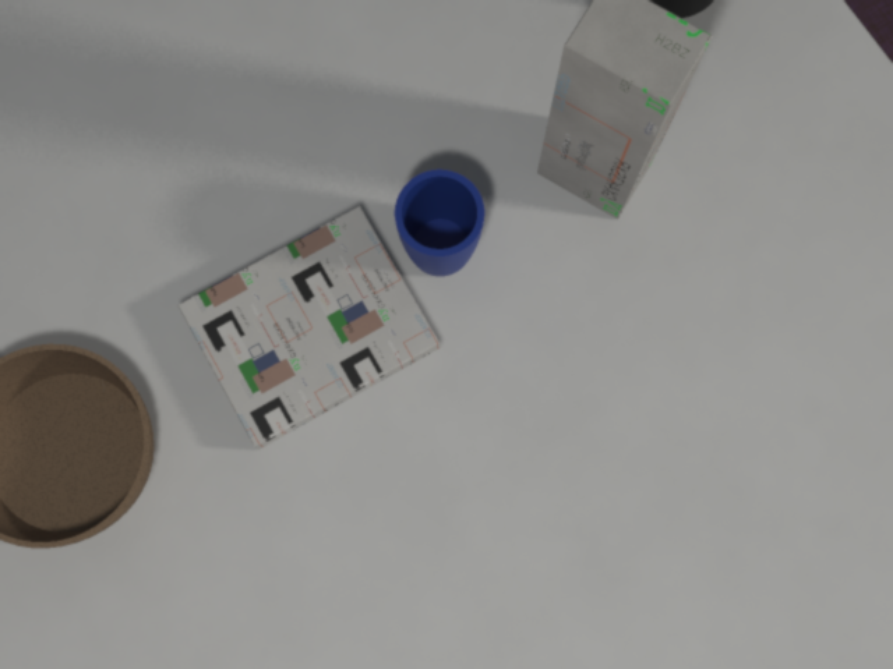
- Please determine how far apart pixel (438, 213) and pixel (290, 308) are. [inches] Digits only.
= 4
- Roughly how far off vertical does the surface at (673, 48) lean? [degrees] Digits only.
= 90
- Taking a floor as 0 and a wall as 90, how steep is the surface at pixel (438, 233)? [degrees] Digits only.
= 0
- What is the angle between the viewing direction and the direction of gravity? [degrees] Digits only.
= 11
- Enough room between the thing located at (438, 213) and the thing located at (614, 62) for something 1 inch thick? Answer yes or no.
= Yes.
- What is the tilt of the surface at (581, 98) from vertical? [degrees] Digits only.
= 0
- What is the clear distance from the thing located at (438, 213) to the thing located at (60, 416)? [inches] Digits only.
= 7
